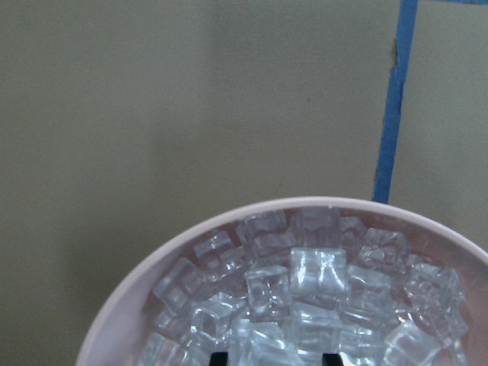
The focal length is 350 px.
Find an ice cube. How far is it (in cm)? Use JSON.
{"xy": [270, 297], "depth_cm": 17.4}
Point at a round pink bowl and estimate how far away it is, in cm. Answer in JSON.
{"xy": [117, 332], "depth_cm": 16.4}
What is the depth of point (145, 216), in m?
0.23
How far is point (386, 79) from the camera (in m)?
0.21
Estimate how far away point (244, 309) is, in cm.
18.3
